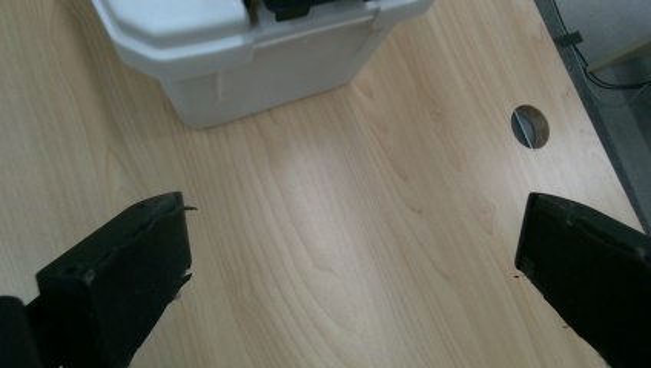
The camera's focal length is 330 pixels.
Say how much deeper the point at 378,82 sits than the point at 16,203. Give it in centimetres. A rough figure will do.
9 centimetres
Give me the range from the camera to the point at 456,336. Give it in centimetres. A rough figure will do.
29 centimetres
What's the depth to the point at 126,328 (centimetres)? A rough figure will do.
6 centimetres
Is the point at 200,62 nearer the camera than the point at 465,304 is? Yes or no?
yes
